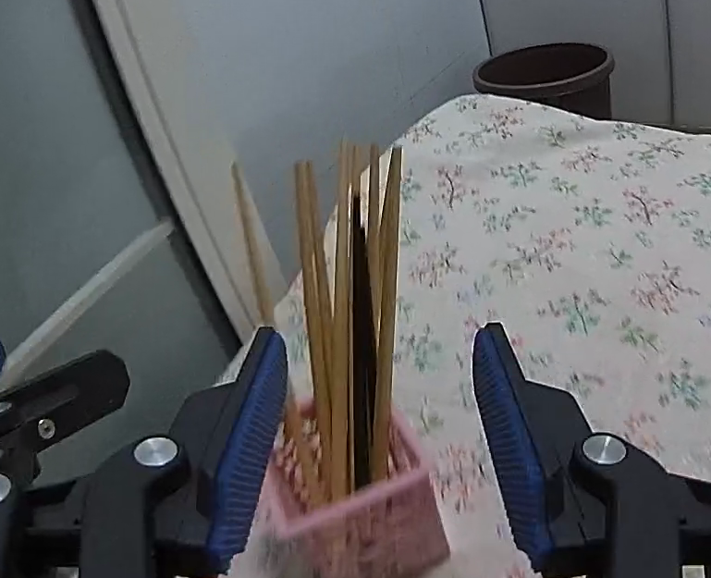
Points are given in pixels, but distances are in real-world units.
[INFO] point-to-point distance the spot at (448,157)–the spot at (488,18): 67 centimetres
[INFO] measured depth of the spot at (91,147): 38 centimetres
[INFO] nearer to lens (the spot at (237,205) / the spot at (448,157)): the spot at (237,205)
[INFO] distance from camera to the spot at (520,233): 51 centimetres
[INFO] closer: the spot at (488,18) or the spot at (165,481): the spot at (165,481)
